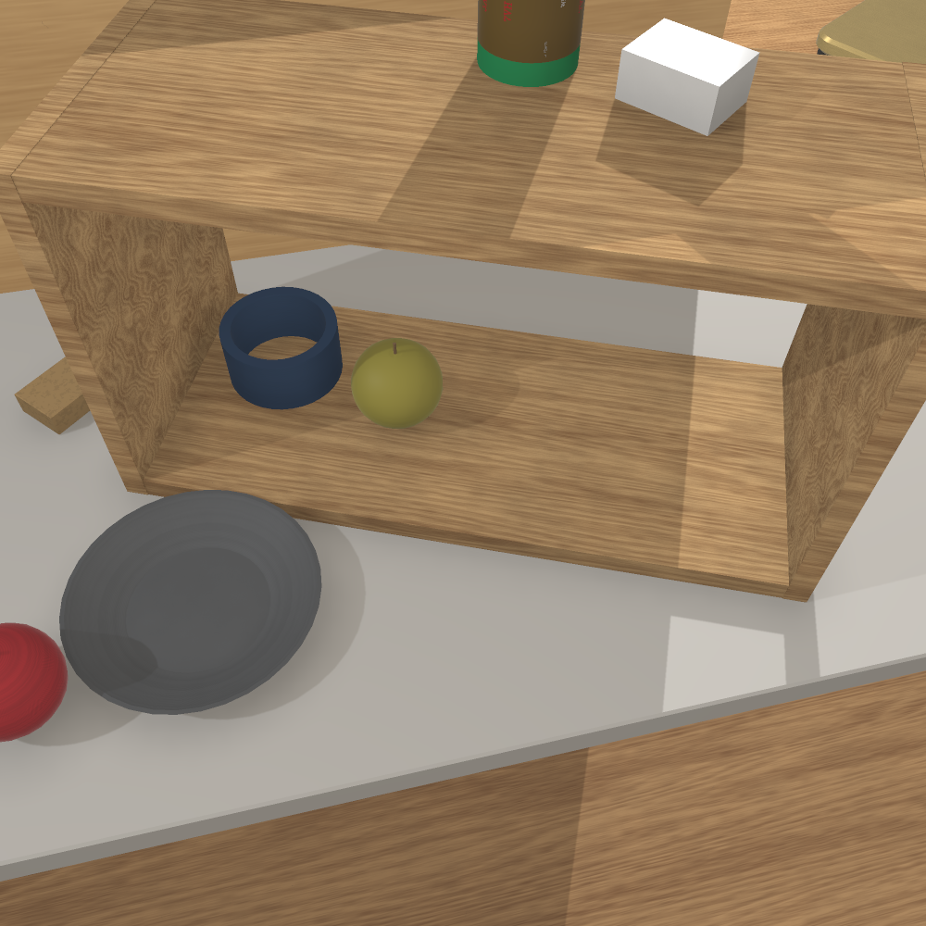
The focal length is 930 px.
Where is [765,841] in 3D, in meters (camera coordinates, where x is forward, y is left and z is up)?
(1.267, -0.410, -0.513)

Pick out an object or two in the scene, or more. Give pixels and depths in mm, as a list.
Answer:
- plate [190, 602]: 661 mm

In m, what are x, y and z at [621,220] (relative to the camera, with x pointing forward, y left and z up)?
(0.480, -0.081, 0.124)

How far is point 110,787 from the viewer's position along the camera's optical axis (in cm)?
58.3

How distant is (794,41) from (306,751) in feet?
8.650

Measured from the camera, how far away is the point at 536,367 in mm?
789

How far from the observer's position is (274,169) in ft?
1.655

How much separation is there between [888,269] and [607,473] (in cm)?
29.7

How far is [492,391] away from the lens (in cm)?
77.1

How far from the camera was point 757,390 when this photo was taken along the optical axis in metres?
0.775

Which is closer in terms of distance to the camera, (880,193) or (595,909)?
(880,193)

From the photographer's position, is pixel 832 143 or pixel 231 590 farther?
pixel 231 590

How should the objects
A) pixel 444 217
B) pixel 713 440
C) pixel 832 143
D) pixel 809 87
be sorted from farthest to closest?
pixel 713 440, pixel 809 87, pixel 832 143, pixel 444 217

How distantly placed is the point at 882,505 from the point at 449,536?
1.105 feet

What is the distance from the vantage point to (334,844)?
1.259 metres

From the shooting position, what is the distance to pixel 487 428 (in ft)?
2.449

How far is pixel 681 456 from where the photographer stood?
2.396ft

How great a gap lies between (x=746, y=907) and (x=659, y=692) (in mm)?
763
